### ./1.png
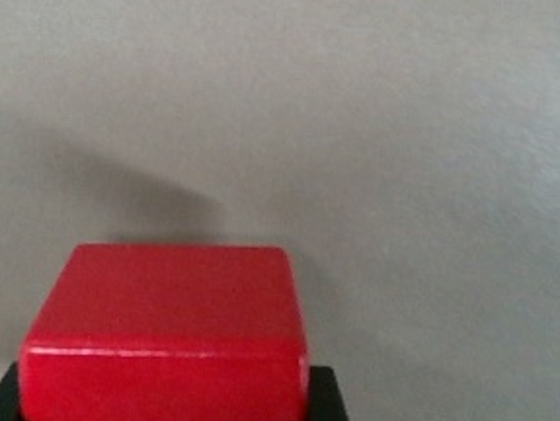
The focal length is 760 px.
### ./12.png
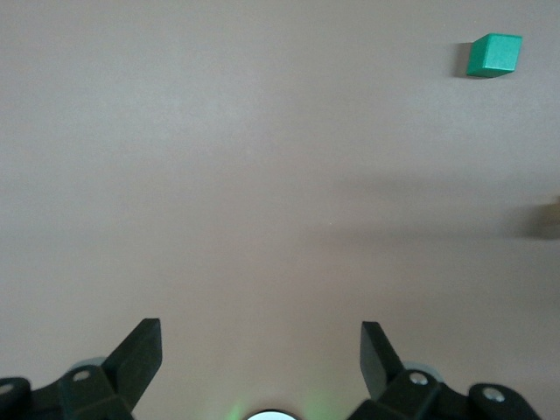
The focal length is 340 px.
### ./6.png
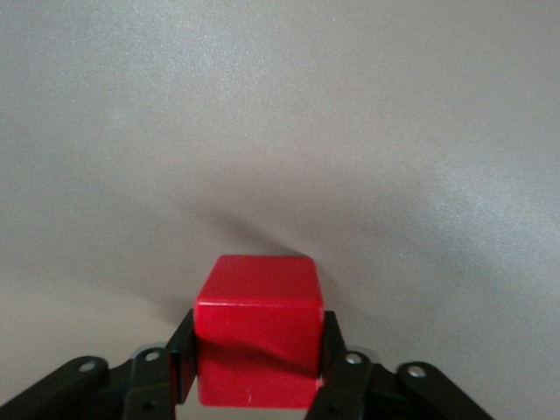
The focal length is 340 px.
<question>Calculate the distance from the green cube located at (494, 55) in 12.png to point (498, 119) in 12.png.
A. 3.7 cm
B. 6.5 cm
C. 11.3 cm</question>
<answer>C. 11.3 cm</answer>
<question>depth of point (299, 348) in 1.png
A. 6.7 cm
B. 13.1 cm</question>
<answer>B. 13.1 cm</answer>
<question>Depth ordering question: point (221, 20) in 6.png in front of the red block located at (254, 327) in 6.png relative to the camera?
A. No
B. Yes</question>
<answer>A. No</answer>
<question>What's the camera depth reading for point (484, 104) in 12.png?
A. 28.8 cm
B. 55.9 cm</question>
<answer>B. 55.9 cm</answer>
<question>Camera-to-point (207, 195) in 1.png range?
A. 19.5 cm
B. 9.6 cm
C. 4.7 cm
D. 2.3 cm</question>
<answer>A. 19.5 cm</answer>
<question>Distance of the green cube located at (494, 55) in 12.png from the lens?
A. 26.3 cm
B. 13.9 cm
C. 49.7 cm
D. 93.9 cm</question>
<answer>C. 49.7 cm</answer>
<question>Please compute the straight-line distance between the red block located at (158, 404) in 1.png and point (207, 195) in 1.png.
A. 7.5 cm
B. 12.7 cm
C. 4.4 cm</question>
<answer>A. 7.5 cm</answer>
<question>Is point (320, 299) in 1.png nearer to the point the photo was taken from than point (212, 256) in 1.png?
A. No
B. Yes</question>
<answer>A. No</answer>
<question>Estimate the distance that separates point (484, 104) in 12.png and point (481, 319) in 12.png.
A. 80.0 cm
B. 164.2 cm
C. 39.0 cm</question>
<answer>C. 39.0 cm</answer>
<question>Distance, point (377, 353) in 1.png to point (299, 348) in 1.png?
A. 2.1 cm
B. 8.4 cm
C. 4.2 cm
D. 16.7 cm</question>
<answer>B. 8.4 cm</answer>
